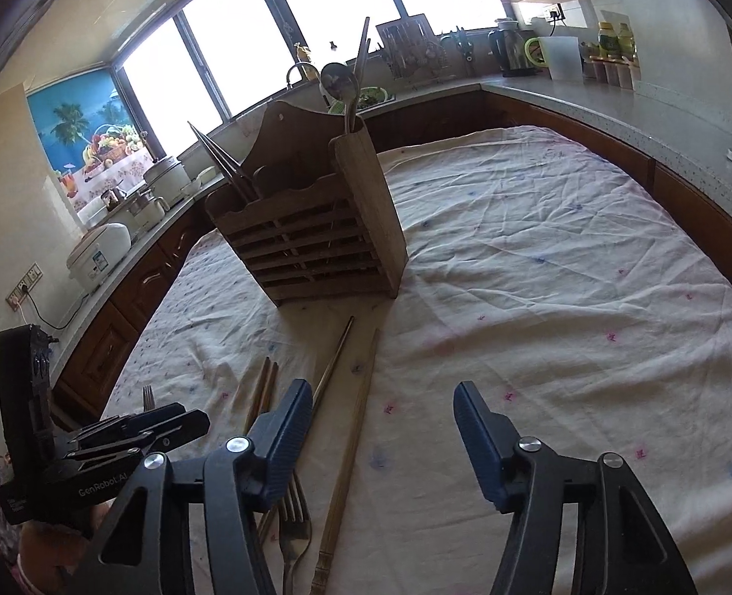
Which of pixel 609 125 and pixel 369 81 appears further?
pixel 369 81

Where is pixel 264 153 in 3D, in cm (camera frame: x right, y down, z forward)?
(-9.9, -13.8, 25.7)

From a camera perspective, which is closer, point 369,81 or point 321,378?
point 321,378

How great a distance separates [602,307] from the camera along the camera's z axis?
0.535 feet

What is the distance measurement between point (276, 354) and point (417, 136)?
1.117 metres

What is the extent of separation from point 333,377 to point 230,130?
194.8 centimetres

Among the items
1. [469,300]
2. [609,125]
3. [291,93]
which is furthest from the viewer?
[291,93]

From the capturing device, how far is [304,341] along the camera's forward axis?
0.259 meters

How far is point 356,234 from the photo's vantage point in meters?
0.223

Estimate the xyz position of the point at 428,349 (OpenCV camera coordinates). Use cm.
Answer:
(4.3, 3.6, 20.4)

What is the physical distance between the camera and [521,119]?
2.211 feet

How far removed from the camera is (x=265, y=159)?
26.1 cm

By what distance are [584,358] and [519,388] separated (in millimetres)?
47

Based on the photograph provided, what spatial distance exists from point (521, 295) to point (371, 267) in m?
0.121

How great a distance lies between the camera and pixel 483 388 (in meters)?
0.167

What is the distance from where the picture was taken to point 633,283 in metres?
0.161

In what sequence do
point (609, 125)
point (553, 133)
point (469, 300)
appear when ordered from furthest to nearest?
point (553, 133) > point (609, 125) > point (469, 300)

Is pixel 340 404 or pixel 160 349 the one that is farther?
pixel 160 349

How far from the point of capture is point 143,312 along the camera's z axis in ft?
3.139

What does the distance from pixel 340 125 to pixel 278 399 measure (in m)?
0.226

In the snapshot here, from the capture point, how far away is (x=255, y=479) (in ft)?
0.220

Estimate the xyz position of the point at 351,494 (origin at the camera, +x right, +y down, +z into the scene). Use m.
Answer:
(-0.009, 0.113, 0.148)

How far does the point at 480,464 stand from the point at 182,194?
193.5 centimetres
